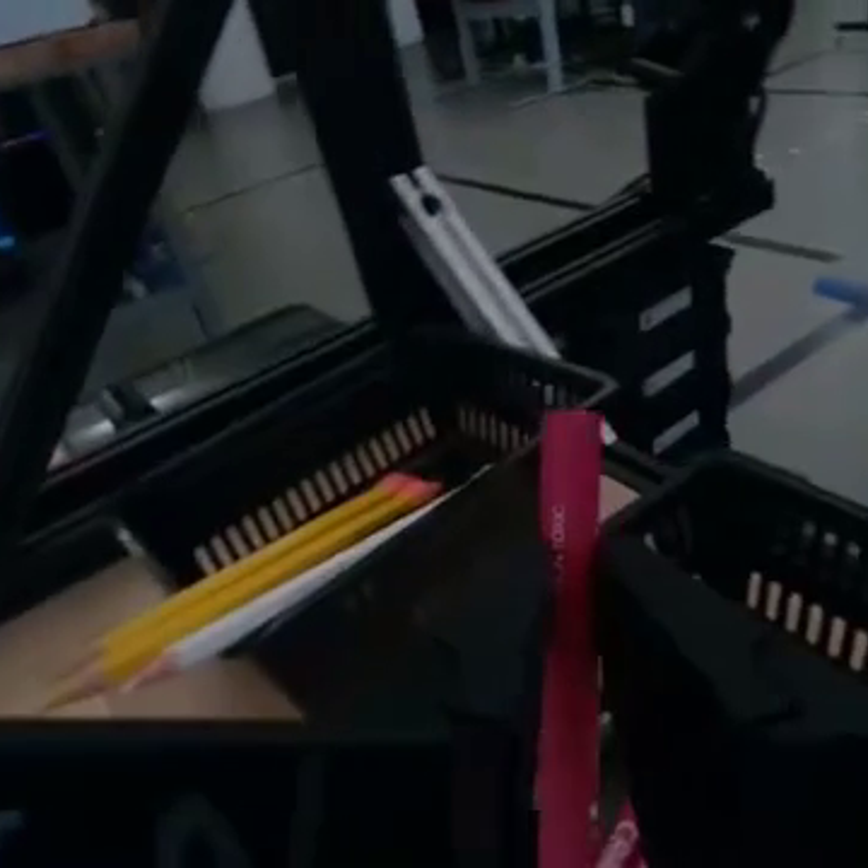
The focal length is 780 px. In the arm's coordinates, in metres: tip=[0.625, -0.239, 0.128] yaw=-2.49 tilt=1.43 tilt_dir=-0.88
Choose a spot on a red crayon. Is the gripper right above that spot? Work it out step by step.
Red crayon: pixel (567, 613)
Spot straight below the gripper: (586, 577)
Offset right in the image ≈ -0.002 m
Offset up in the image ≈ -0.010 m
Image right, in the arm's axes = (cos(yaw), sin(yaw)) = (cos(-2.49), sin(-2.49)) = (-0.795, -0.606)
Image up, in the arm's axes = (-sin(yaw), cos(yaw)) = (0.606, -0.795)
Move = offset right · image right + offset up · image up = -0.002 · (-0.795, -0.606) + (-0.010) · (0.606, -0.795) = (-0.004, 0.009) m
New position = tip + move = (0.625, -0.239) + (-0.004, 0.009) = (0.621, -0.230) m
Length of the move = √((-0.004)² + 0.009²) = 0.010 m
Lined up (within 0.02 m)? 0.010 < 0.02, so yes
